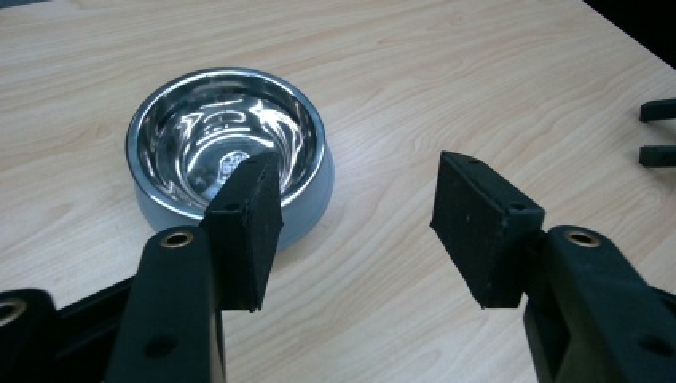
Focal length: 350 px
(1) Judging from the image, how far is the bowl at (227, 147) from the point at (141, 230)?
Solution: 3.6 in
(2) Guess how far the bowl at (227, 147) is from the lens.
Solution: 11.5 in
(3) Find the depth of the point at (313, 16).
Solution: 16.0 in
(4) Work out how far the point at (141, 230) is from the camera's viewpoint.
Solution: 10.0 in
